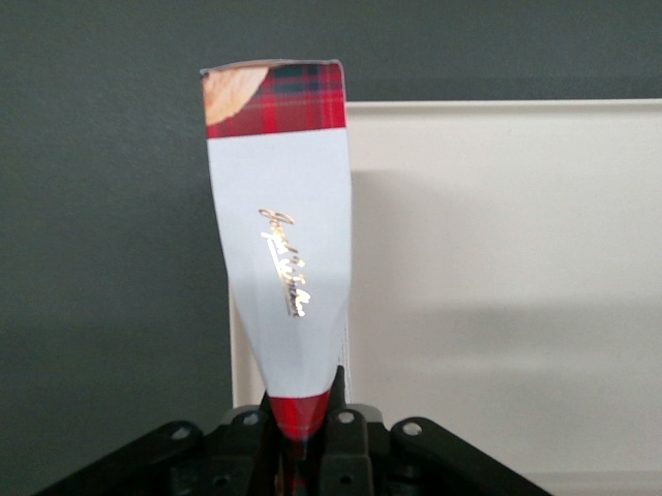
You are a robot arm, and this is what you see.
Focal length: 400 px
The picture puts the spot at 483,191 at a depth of 26.0 cm.
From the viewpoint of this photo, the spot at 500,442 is 27.0 cm away.
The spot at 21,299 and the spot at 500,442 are 33.4 cm apart.
